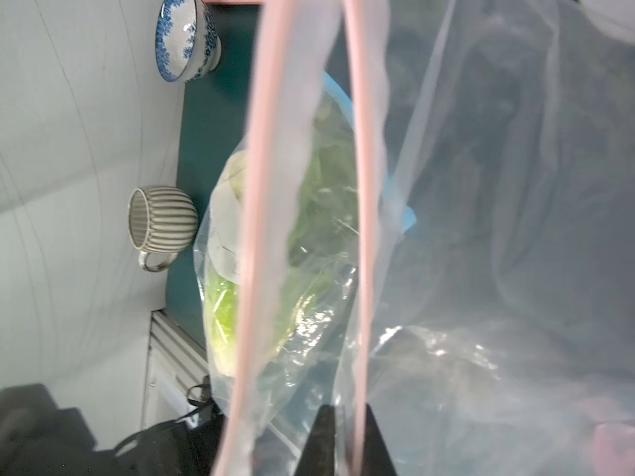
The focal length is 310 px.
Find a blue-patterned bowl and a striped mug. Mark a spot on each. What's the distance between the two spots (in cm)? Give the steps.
Blue-patterned bowl: pixel (188, 43), depth ~ 45.9 cm
Striped mug: pixel (164, 222), depth ~ 47.3 cm
Difference across the image ~ 25.2 cm
Depth difference = 47.3 - 45.9 = 1.4 cm
Total distance = sqrt(difference across the image**2 + depth difference**2) = sqrt(25.2**2 + 1.4**2) = 25.2 cm
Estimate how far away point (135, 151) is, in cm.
52.7
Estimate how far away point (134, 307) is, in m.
0.594
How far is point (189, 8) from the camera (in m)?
0.440
